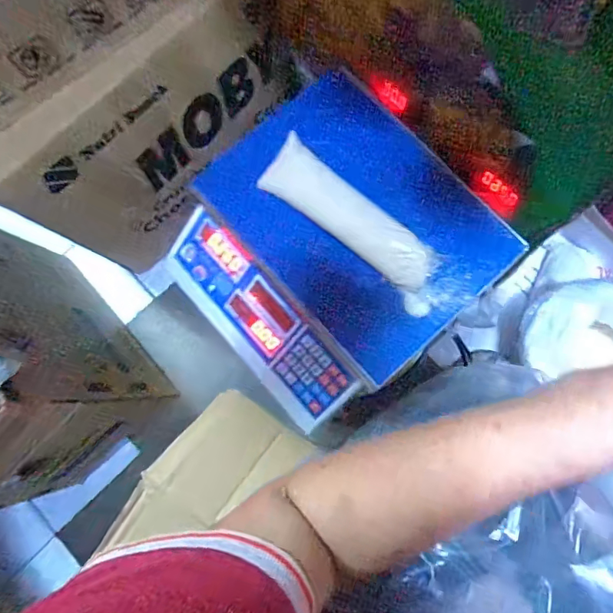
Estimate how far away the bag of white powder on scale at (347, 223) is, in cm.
48.6
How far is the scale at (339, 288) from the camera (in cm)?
50.9
